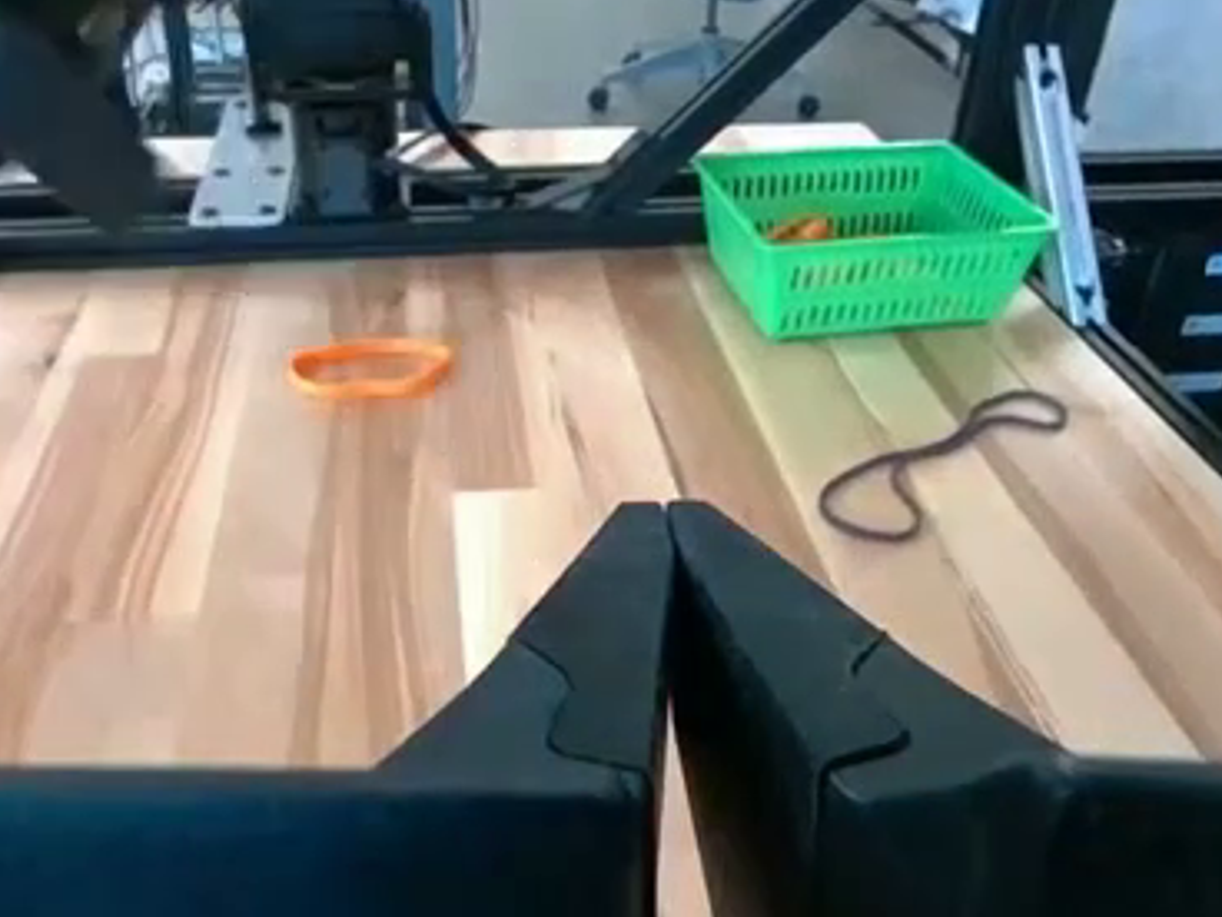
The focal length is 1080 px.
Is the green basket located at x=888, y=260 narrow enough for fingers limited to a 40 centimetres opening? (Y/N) Y.
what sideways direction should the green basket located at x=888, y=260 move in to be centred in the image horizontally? Left.
